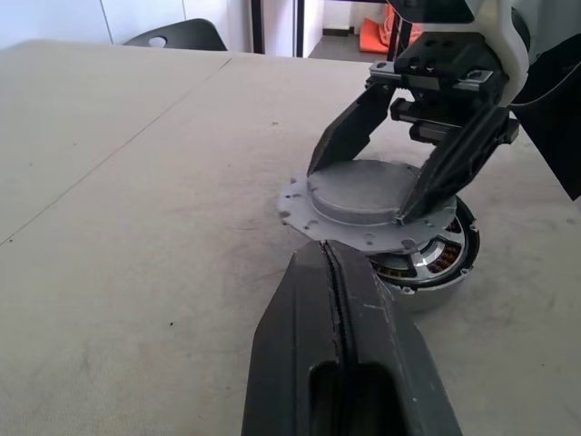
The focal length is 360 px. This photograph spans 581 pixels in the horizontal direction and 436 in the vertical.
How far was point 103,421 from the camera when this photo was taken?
14.1 cm

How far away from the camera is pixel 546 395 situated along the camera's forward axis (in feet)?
0.500

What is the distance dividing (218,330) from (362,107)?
0.476 feet

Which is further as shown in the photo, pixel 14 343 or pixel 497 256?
pixel 497 256

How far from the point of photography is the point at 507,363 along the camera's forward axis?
0.164 m

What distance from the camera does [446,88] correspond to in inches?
6.87

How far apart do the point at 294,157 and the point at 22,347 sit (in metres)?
0.225

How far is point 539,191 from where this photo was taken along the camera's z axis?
0.276m

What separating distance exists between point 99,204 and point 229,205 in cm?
9.5

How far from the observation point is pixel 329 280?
0.241ft

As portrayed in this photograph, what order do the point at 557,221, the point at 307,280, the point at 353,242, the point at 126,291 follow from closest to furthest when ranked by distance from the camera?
the point at 307,280, the point at 353,242, the point at 126,291, the point at 557,221

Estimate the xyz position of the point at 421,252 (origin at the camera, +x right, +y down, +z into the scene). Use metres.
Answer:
(0.062, 0.015, 0.167)

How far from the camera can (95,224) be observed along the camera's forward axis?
23.7 cm

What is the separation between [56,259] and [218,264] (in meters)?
0.100

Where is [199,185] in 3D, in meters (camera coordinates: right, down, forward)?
(-0.071, -0.026, 0.273)

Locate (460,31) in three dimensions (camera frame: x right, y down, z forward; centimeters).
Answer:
(8.5, -9.5, 17.5)

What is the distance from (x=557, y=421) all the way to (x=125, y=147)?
35.2 cm

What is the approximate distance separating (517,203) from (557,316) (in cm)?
10.4

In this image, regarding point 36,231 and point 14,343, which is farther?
point 36,231

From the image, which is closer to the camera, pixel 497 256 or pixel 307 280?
pixel 307 280

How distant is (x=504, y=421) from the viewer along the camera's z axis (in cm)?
14.3

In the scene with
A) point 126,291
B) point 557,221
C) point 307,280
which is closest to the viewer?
point 307,280

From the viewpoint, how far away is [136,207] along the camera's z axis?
0.252 meters
